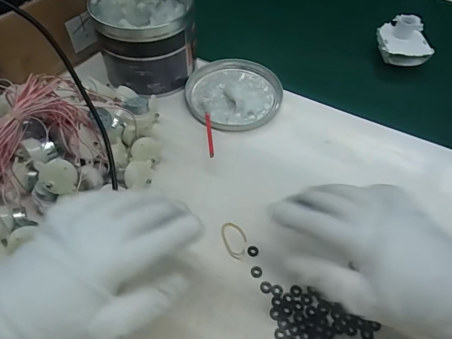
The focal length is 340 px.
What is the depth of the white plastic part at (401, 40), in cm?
52.0
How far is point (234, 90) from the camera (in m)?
0.47
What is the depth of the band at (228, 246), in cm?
34.3
